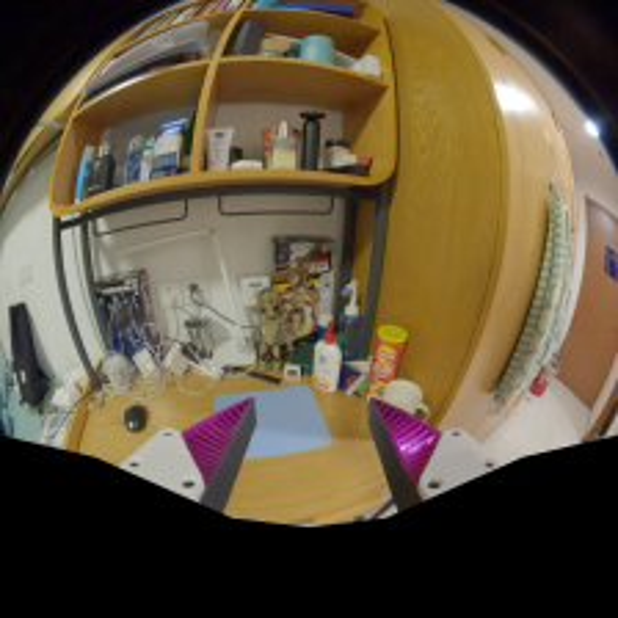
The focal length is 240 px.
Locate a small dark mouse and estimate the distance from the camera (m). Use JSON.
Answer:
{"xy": [136, 417], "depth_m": 0.438}

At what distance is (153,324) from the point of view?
26.57 inches

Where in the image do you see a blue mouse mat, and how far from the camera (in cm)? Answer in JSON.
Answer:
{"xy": [277, 426], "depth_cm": 52.2}

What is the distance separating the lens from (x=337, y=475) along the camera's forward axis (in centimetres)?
40.3

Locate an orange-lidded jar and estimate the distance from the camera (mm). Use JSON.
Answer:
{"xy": [387, 351], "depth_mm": 516}

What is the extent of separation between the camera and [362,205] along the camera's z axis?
2.227 ft

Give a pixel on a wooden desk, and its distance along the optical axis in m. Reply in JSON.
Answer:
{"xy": [310, 489], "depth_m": 0.372}

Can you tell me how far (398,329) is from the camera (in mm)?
540

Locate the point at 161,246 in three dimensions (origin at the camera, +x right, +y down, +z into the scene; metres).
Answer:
(-0.457, -0.189, 0.626)

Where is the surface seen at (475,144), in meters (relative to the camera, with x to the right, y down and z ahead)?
(0.290, -0.285, 0.261)

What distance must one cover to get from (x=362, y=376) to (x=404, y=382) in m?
0.133

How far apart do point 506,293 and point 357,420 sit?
1.445ft

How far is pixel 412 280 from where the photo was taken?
520 millimetres

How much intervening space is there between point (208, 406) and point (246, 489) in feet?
0.850

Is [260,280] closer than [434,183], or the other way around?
[434,183]

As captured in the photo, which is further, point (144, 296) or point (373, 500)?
point (144, 296)

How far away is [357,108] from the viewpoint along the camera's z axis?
0.513 m

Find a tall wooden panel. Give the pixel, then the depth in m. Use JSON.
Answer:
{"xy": [470, 222], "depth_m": 0.336}

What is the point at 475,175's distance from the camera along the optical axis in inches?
11.45

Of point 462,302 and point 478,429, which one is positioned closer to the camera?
point 462,302

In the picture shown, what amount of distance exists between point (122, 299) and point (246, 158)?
0.562 m

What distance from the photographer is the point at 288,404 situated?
59.0cm
